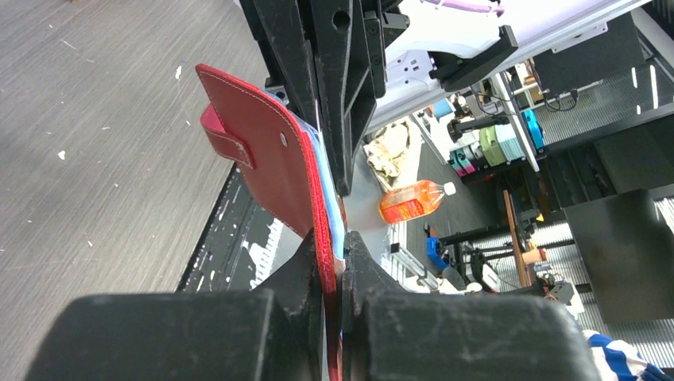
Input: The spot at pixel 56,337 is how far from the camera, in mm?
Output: 31 millimeters
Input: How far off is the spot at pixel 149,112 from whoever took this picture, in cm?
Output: 49.2 centimeters
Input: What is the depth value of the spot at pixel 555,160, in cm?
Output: 486.8 centimeters
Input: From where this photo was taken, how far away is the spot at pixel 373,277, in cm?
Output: 8.8 centimeters
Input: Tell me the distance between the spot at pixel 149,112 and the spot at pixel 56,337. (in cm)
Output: 53.8 centimeters
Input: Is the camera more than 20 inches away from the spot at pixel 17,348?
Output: no
